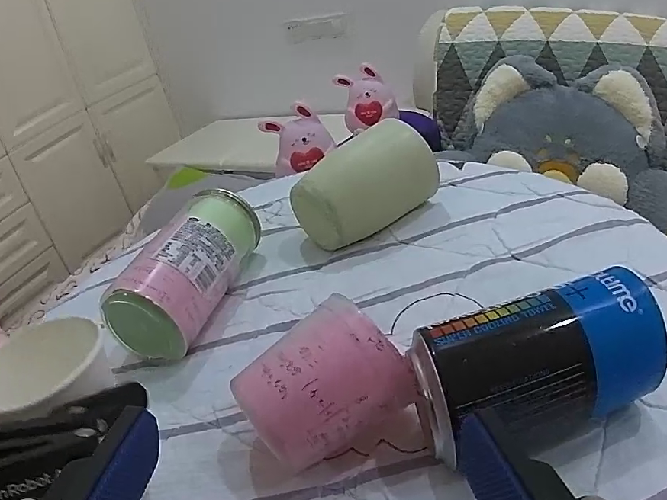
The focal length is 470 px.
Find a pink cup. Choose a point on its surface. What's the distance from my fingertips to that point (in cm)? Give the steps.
Where the fingertips would meet: at (310, 422), depth ≈ 12.9 cm
Pink cup: at (315, 388), depth ≈ 19.4 cm
Ahead = object depth − fingertip depth = 19.4 − 12.9 = 6.5 cm
Right of the fingertips ≈ 0.2 cm
Down from the fingertips ≈ 0.3 cm
Total distance = √(ahead² + right² + down²) = √(6.5² + 0.2² + 0.3²) = 6.5 cm
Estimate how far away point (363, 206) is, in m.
0.344
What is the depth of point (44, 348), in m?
0.207
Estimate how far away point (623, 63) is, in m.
0.678
